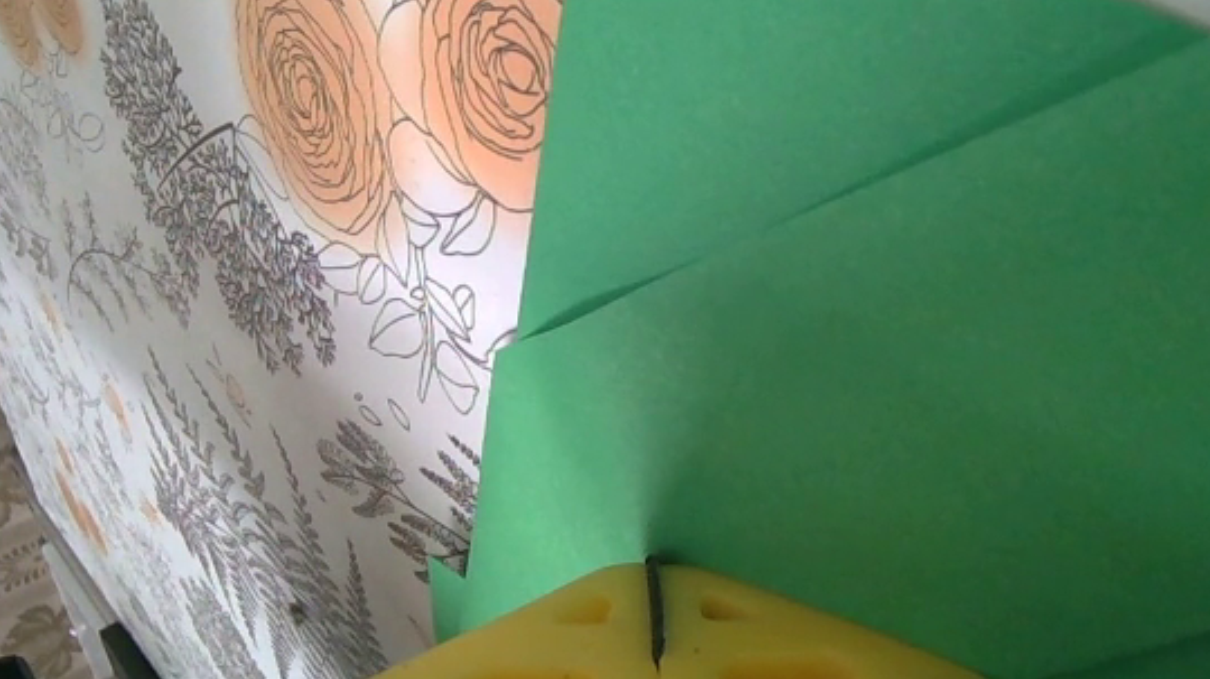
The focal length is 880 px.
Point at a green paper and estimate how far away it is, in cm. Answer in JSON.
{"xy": [1013, 406], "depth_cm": 5.7}
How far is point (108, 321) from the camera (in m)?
0.240
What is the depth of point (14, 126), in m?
0.244
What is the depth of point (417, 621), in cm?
15.0
